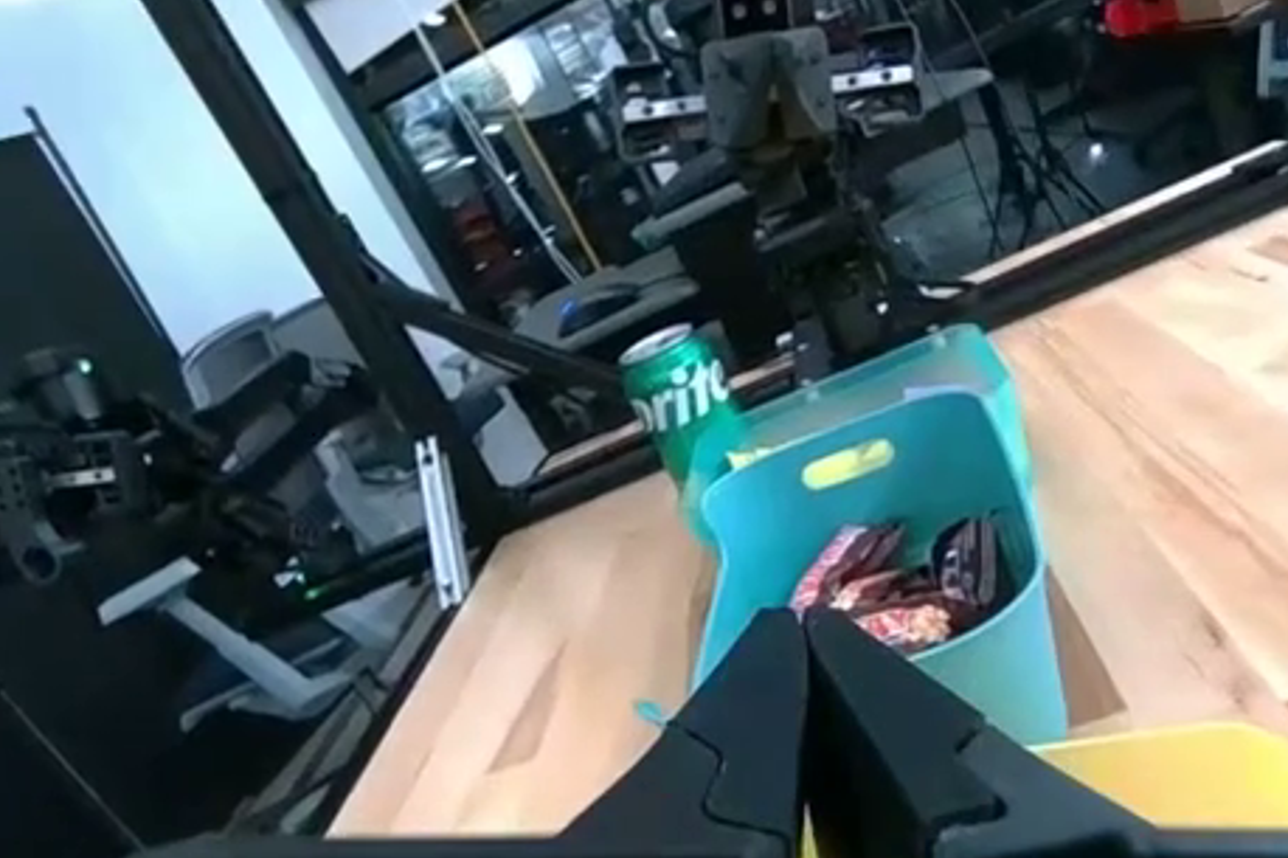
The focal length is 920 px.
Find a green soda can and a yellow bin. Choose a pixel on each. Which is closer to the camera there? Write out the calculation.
Green soda can: pixel (679, 389), depth ≈ 60.0 cm
Yellow bin: pixel (1196, 775), depth ≈ 21.7 cm
Comparison: 21.7 < 60.0
Answer: yellow bin
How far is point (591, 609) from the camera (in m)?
0.60
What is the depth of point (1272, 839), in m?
0.04
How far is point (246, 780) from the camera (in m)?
2.40
